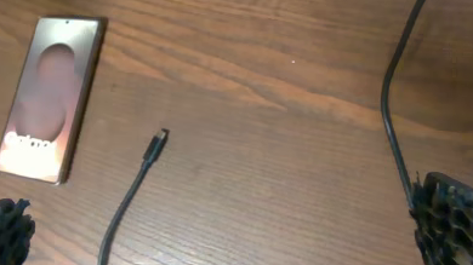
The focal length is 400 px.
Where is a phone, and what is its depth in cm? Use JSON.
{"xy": [38, 143], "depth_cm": 37.1}
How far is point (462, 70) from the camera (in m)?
0.31
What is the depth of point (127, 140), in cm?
35.7
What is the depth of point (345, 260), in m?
0.29
